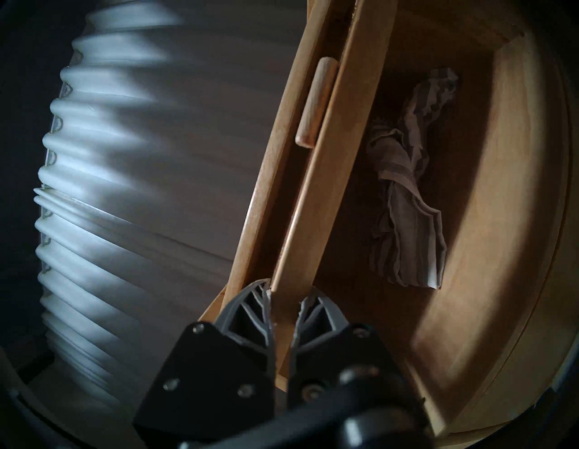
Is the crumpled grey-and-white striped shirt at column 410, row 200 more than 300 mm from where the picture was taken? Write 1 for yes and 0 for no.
0
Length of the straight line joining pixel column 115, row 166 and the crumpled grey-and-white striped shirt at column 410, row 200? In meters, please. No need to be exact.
1.40 m
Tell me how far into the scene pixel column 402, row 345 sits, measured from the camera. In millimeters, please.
233 mm
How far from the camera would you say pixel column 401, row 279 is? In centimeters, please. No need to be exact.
26 cm
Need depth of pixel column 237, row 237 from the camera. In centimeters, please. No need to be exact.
105 cm
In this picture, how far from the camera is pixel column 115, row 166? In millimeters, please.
1085 mm
